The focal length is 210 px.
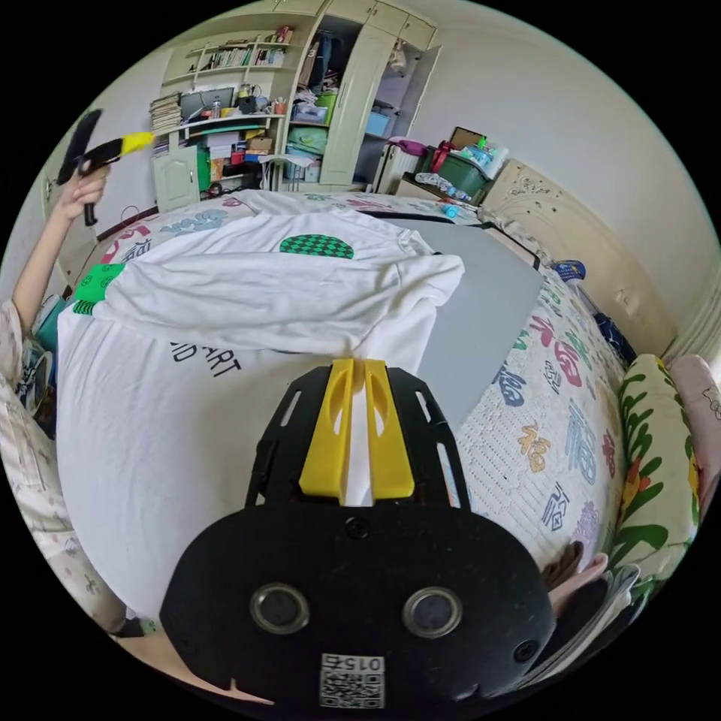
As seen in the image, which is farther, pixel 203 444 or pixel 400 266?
pixel 400 266

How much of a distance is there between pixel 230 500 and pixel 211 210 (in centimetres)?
72.2

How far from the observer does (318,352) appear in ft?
0.776

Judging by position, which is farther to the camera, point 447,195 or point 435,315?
point 447,195

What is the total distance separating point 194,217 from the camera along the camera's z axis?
0.399 metres

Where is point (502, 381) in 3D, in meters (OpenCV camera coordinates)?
(0.228, 0.028, 0.293)

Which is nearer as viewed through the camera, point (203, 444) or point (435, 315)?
point (203, 444)

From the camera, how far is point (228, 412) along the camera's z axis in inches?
7.08

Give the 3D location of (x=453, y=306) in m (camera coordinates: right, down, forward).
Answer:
(0.173, -0.104, 0.360)

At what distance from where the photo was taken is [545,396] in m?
0.305

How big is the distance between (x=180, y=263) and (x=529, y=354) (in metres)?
0.692

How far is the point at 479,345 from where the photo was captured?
1.049 ft

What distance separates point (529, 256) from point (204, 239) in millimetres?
1694

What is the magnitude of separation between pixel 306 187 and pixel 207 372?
2.837 meters

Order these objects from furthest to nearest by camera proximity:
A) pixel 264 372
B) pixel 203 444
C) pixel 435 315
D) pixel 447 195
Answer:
1. pixel 447 195
2. pixel 435 315
3. pixel 264 372
4. pixel 203 444

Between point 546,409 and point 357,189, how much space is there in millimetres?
3216

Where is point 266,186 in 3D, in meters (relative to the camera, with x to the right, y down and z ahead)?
(-0.965, -1.834, 1.617)

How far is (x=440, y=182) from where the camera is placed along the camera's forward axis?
139.4 cm

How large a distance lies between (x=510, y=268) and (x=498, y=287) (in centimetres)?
33.3

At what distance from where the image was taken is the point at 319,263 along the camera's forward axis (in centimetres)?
33.3

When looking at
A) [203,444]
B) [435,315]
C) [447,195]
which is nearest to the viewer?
[203,444]

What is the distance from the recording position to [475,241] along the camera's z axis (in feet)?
2.421

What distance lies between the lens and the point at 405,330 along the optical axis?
28.3cm
